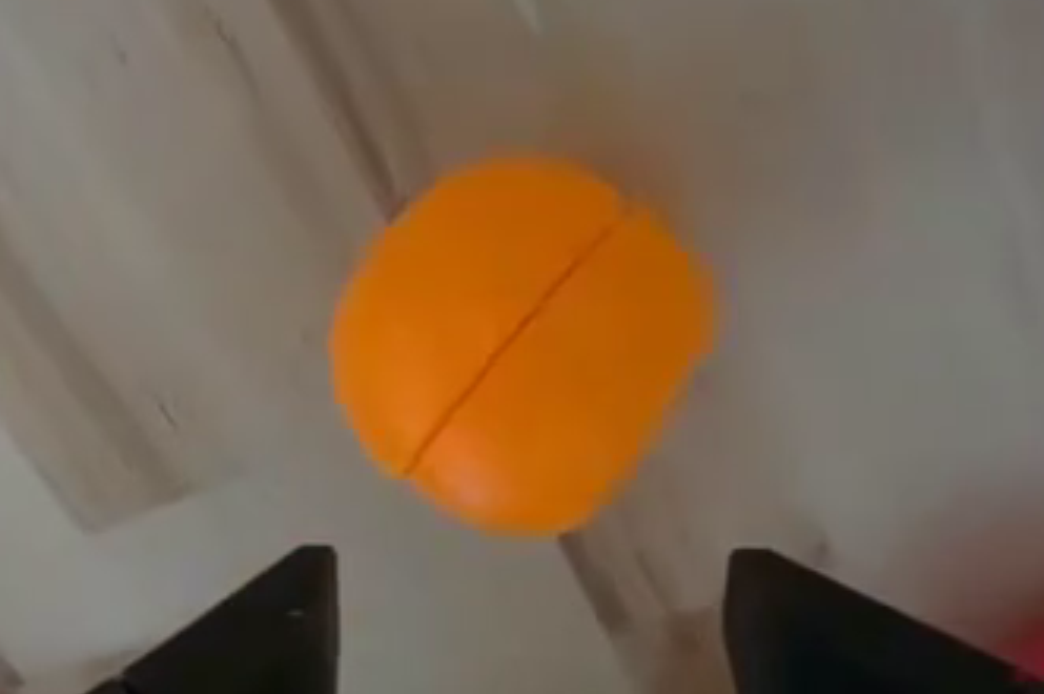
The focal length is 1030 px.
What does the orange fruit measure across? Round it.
2 inches
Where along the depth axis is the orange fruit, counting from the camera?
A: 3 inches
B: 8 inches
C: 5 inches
C
